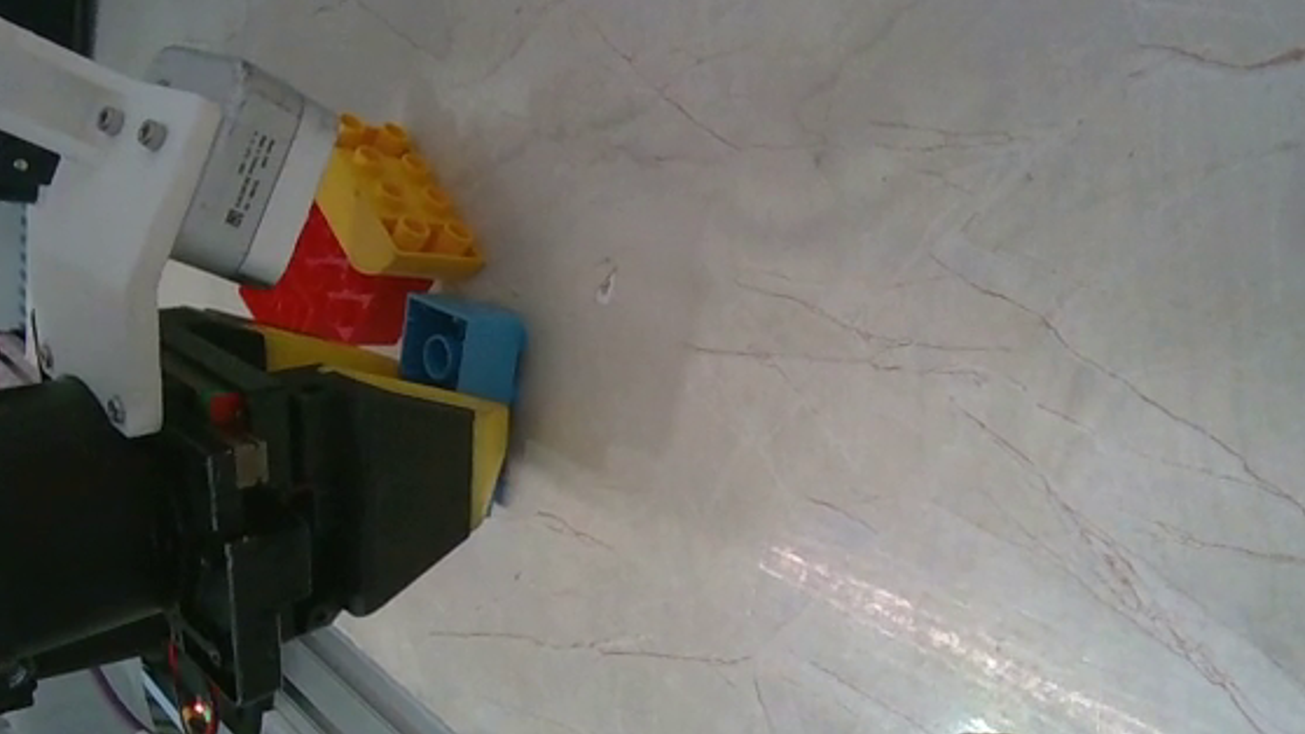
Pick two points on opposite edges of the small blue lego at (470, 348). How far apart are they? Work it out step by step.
Real size ≈ 3.5 cm
Endpoints: (405, 333), (517, 359)
Apparent size = √((517 − 405)² + (359 − 333)²) = 115 px
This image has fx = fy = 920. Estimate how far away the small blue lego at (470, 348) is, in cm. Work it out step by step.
Depth = focal length × real size / apparent size = 920 × 3.5 / 115 = 28.0 cm
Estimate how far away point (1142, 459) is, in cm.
16.8
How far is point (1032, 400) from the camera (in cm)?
18.0
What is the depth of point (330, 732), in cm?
37.8
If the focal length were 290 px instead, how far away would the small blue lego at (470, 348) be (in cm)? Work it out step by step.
Depth = focal length × real size / apparent size = 290 × 3.5 / 115 = 8.8 cm
